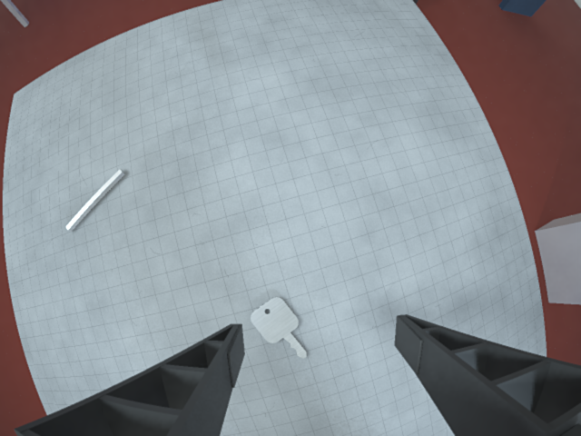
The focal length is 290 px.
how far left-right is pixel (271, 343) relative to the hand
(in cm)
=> left 2.5 centimetres
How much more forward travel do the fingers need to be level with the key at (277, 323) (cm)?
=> 8.7 centimetres
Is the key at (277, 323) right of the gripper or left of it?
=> left
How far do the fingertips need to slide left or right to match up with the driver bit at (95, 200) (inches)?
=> left 6.8 inches
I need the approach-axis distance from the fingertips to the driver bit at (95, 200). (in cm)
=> 9.7 centimetres
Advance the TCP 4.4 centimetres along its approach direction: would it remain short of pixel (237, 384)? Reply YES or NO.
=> YES
